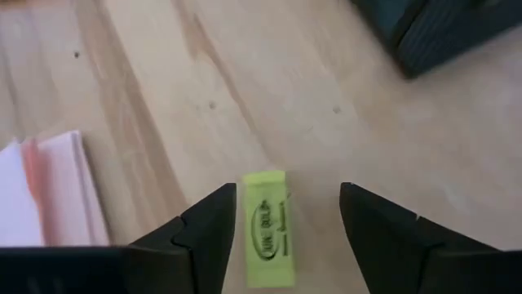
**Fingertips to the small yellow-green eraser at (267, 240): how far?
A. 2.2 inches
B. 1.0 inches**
B

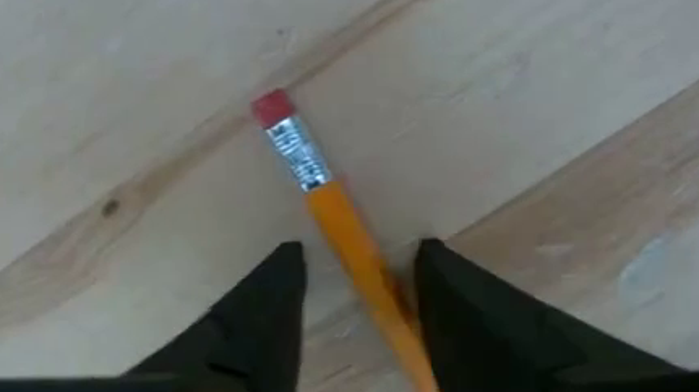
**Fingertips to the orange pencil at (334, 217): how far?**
1.0 inches.

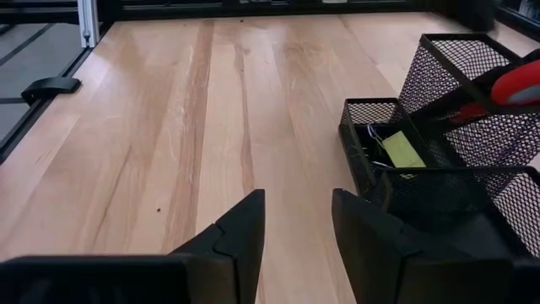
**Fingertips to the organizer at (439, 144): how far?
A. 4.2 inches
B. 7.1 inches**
B

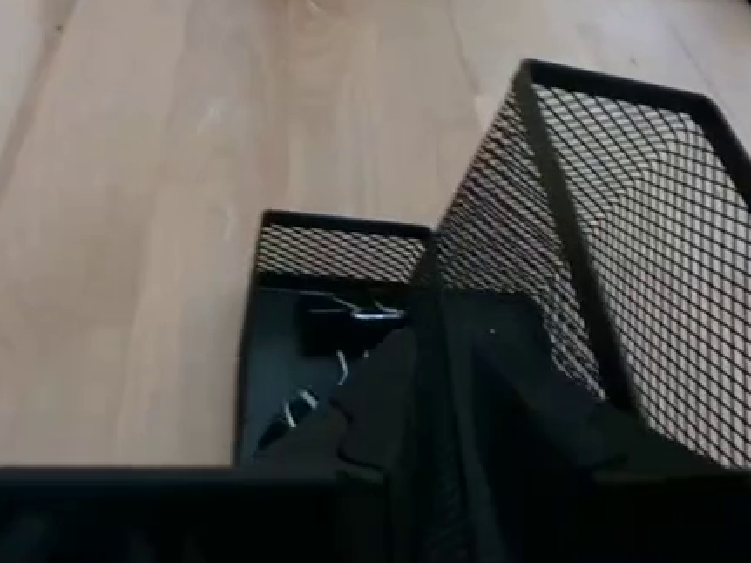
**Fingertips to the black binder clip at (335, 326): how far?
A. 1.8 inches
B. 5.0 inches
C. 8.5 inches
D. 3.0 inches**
D

